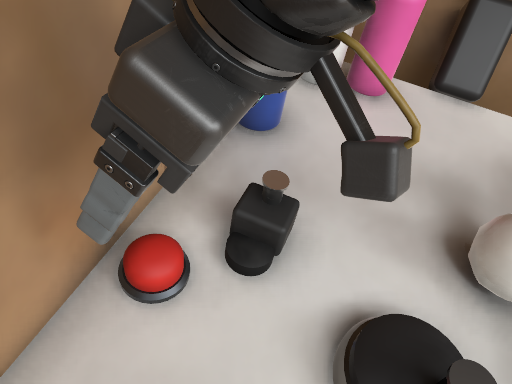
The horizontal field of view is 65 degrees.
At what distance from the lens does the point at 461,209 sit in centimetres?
48.3

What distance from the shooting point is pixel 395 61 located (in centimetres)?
58.7

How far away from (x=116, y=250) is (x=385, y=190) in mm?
292

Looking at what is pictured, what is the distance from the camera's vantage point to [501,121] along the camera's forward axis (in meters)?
0.634

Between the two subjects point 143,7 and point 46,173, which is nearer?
point 143,7

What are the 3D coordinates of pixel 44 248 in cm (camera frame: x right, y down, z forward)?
(-15.0, 4.0, 28.3)

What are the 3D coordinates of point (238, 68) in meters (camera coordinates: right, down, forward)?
(-0.007, -0.048, 0.154)

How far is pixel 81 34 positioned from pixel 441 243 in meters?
0.399

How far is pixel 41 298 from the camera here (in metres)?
0.303

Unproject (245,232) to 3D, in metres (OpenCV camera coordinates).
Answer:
(-0.010, 0.039, 0.387)

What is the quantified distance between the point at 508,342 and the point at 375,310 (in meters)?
0.126

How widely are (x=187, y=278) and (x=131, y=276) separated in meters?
0.051

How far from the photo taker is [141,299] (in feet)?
1.122

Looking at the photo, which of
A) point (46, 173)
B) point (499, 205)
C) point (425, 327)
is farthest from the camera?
point (499, 205)

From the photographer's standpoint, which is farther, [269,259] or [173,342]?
[269,259]

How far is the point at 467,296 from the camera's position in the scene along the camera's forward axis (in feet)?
1.307

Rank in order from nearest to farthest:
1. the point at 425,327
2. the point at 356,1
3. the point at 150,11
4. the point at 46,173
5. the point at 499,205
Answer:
the point at 356,1, the point at 150,11, the point at 46,173, the point at 425,327, the point at 499,205

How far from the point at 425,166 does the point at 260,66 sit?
0.437m

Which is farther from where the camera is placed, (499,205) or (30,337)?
(499,205)

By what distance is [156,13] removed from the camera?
171 mm

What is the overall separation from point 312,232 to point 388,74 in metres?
0.314

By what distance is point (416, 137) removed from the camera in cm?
15.3

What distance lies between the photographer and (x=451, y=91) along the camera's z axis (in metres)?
0.654
